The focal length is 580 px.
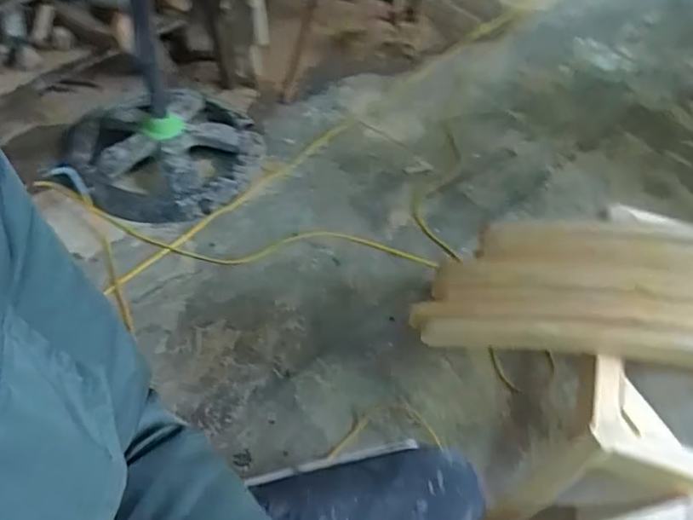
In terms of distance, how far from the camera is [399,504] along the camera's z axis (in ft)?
1.687

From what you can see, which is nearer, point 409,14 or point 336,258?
point 336,258

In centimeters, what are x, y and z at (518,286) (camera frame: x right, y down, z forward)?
(25.6, 3.9, 86.5)

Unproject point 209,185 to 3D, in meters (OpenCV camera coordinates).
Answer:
(-0.322, -0.175, 1.370)

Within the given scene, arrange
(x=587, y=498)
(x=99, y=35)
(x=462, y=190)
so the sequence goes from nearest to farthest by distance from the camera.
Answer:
(x=587, y=498)
(x=99, y=35)
(x=462, y=190)

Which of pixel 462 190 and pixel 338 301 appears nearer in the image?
pixel 338 301

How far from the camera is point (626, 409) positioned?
0.779 metres

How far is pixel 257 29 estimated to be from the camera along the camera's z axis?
4.953 ft

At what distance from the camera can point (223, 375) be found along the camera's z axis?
3.837ft

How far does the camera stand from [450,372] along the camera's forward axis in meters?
1.203

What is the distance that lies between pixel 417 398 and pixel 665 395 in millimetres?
603

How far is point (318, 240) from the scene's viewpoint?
136.8 centimetres

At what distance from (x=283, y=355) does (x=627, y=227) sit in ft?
2.267

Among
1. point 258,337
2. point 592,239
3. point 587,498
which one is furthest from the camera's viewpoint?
point 258,337

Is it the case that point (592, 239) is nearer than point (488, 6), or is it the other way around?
point (592, 239)

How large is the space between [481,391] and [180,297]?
0.664 metres

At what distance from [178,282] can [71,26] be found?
643 millimetres

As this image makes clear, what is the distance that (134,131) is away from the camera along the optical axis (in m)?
1.411

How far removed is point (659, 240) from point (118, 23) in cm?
119.4

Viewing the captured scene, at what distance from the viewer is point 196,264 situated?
130.7 centimetres

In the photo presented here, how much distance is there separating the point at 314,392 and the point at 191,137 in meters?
0.714

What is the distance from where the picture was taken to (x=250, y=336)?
1214 mm

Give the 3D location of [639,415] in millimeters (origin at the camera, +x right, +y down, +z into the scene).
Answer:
(389, 206, 771)
